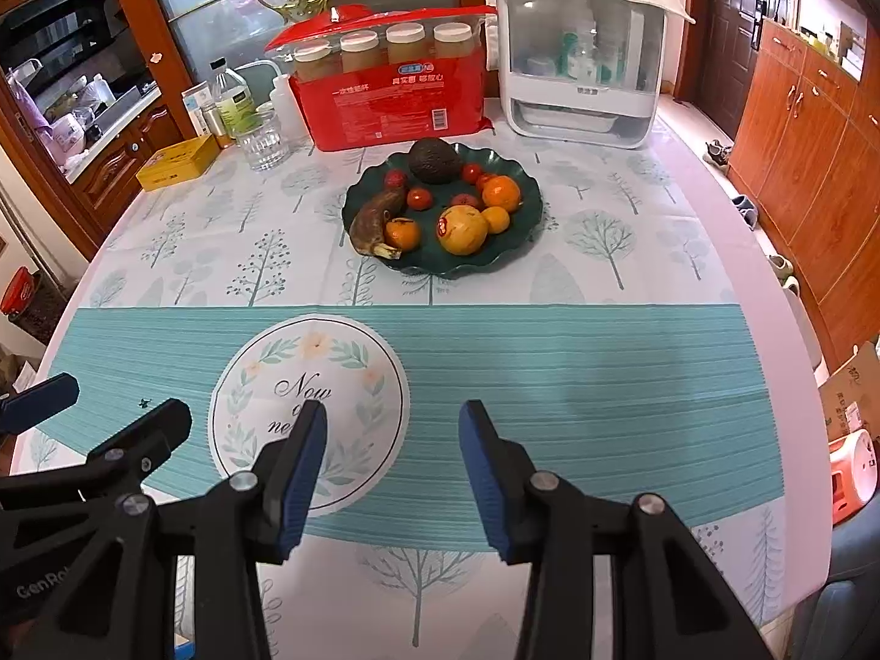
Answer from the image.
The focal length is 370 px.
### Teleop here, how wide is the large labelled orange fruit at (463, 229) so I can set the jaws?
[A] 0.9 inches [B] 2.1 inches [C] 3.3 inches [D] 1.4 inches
B

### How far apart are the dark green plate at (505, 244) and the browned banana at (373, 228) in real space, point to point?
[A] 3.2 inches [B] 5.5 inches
B

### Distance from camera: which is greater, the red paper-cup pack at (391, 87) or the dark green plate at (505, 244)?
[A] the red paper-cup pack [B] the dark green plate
A

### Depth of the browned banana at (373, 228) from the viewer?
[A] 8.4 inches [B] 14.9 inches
B

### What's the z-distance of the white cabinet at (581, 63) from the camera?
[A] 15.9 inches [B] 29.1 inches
A

